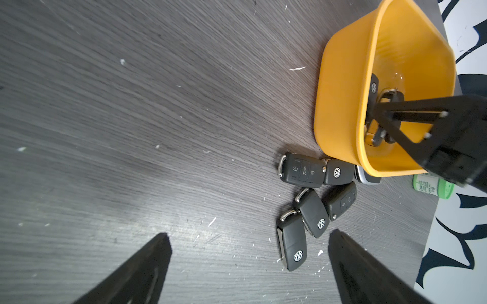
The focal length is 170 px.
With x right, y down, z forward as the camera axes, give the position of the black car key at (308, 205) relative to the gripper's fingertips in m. (0.073, 0.015, 0.109)
